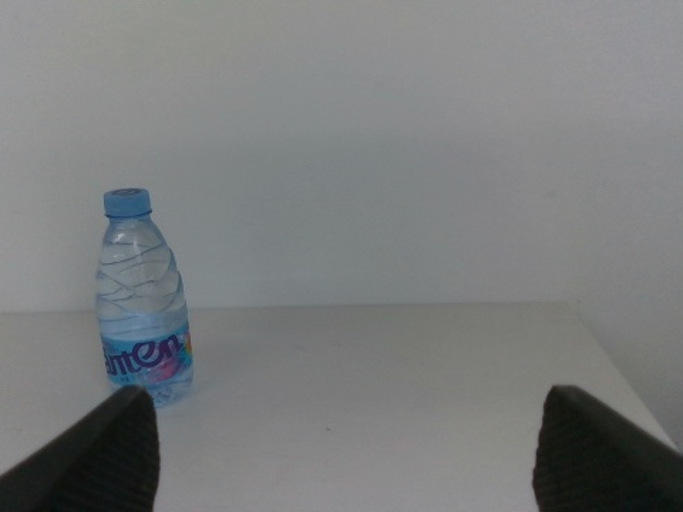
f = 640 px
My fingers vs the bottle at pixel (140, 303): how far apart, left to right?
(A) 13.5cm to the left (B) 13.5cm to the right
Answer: A
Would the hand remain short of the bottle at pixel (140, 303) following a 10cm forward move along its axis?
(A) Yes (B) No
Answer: A
